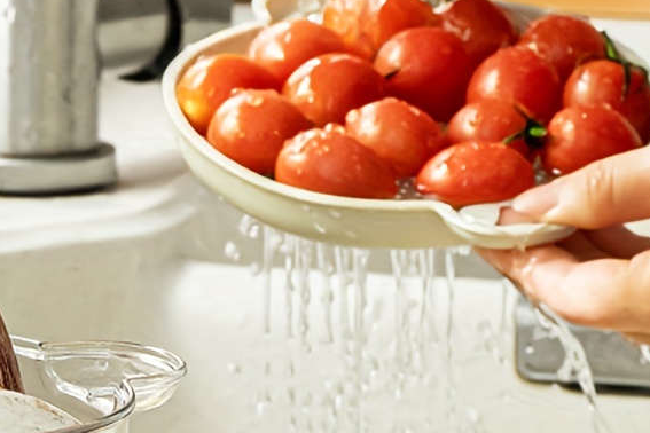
The length of the cherry tomato at (475, 173) is what in centimetres? Leave out the unit. -> 3.9
How far away does the cherry tomato at (475, 173) sit from the point where this was shot in centimetres? Leave out the unit. -> 111.6
